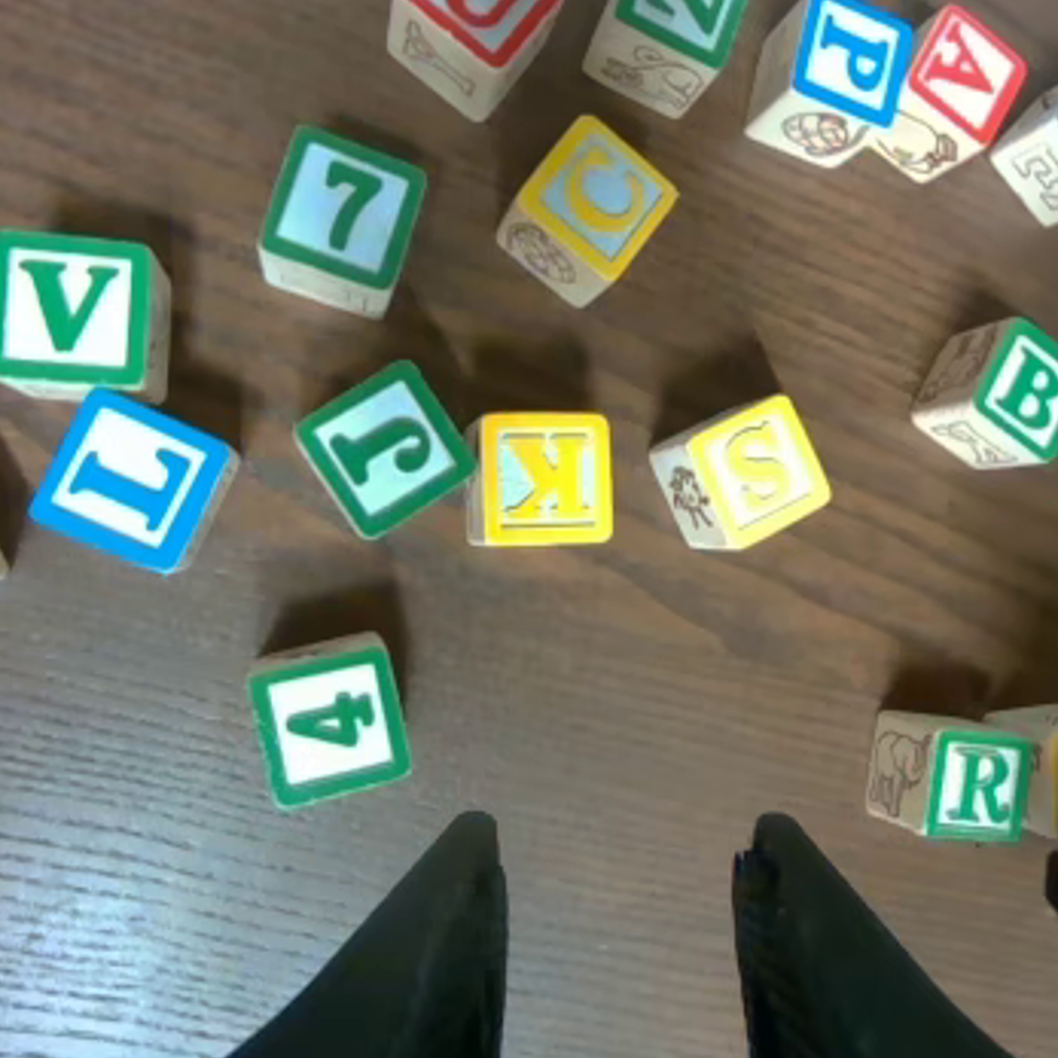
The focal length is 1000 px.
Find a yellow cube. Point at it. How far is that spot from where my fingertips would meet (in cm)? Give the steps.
Where the fingertips would meet: at (603, 870), depth ≈ 9.5 cm
Yellow cube: at (739, 471), depth ≈ 24.1 cm
Forward = object depth - fingertip depth = 24.1 - 9.5 = 14.6 cm
Right of the fingertips ≈ 3.1 cm
Down from the fingertips ≈ -4.6 cm
Distance = √(forward² + right² + down²) = √(14.6² + 3.1² + (-4.6)²) = 15.6 cm
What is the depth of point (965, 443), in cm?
28.2
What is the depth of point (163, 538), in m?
0.205
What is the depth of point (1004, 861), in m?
0.297
